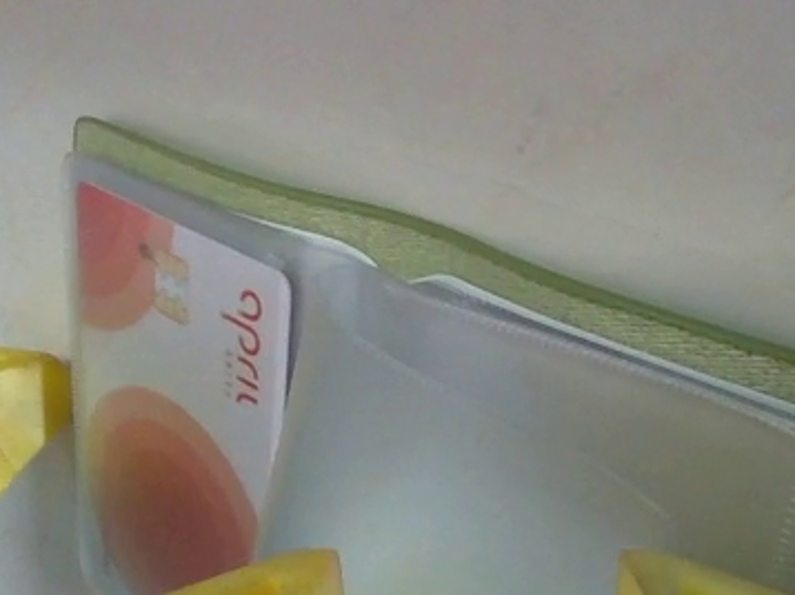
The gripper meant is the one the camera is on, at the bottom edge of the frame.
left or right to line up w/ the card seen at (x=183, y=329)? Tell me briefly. Left, as far as I can tell.
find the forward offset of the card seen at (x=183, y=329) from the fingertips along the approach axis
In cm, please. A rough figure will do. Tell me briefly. The card seen at (x=183, y=329) is 5 cm ahead.
